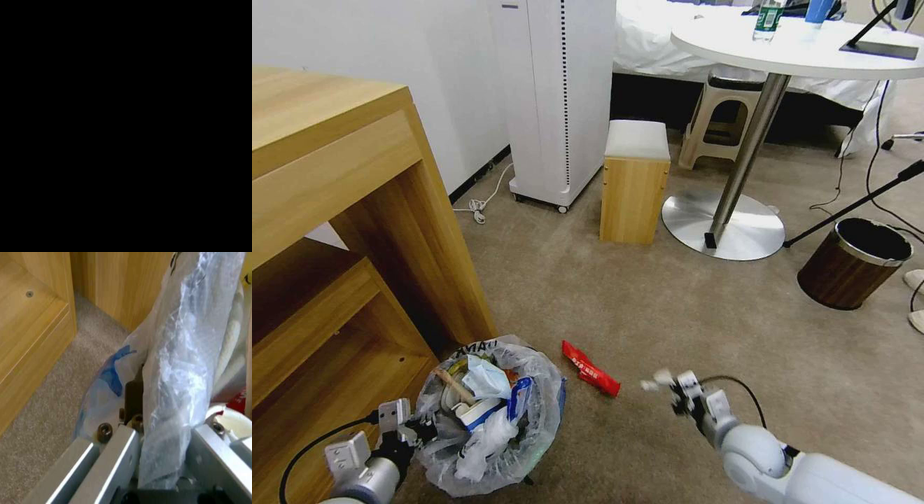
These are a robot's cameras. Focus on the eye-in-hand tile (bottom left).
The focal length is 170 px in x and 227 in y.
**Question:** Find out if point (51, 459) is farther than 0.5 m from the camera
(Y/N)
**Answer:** N

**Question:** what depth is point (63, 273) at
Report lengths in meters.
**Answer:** approx. 0.322 m

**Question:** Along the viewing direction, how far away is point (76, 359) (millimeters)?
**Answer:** approx. 410 mm

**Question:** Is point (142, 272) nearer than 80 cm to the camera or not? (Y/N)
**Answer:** Y

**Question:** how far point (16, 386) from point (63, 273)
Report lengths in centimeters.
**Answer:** approx. 17.8 cm

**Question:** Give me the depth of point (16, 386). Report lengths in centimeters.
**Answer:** approx. 31.0 cm

